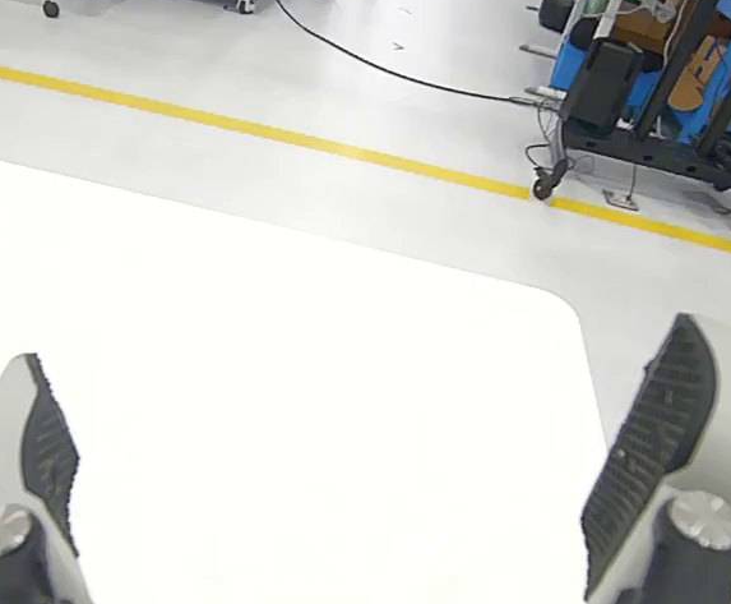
What depth would a depth sensor at the camera report for pixel 243,153 (m)? 2.11
Pixel 547,64 — depth (m)? 3.51
Compute the depth of pixel 729,69 in camera coordinates. Use m. 2.53
Looking at this photo, is pixel 297,323 or pixel 124,105 farther from where the picture was taken? pixel 124,105
Is it the case that pixel 592,83 lies farther from the camera than pixel 507,256? Yes.
what's the real distance pixel 243,153 to pixel 124,105
Use m. 0.51
Give me the direct distance from pixel 297,323 to pixel 507,256. Use m. 1.61
